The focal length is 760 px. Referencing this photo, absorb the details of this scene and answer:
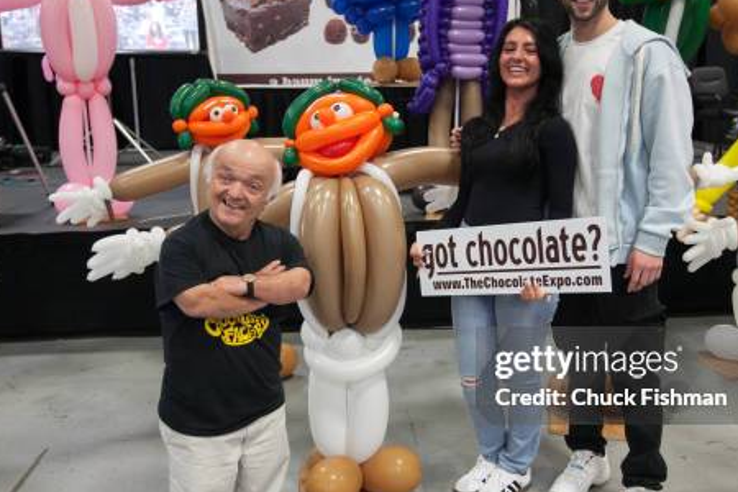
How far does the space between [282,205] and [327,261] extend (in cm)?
20

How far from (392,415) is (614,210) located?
4.27 feet

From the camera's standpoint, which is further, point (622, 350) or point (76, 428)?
point (76, 428)

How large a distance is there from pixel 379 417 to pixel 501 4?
162 centimetres

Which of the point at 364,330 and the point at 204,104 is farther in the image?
the point at 204,104

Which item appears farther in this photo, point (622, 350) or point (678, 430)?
point (678, 430)

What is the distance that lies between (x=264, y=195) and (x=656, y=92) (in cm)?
92

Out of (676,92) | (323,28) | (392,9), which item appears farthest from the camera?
(323,28)

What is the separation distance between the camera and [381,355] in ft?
6.73

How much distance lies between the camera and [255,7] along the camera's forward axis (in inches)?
211

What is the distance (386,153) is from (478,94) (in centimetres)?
107

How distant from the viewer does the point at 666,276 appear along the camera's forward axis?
3.77 metres

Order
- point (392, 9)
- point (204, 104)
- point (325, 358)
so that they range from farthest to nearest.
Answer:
point (392, 9), point (204, 104), point (325, 358)

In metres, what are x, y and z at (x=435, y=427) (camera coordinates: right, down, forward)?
(0.24, 0.64, 2.66)

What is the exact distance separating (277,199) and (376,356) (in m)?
0.50

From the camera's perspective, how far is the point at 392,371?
318cm

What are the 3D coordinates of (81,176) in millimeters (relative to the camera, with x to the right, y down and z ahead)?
(-1427, -345, 3801)

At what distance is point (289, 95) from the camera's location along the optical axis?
18.6ft

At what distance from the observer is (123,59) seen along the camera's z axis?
6267mm

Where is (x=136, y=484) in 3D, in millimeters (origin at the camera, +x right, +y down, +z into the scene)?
(-709, 730, 2316)

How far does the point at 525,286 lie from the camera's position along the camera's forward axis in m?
1.83

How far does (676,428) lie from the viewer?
263cm

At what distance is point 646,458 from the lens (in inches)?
76.6
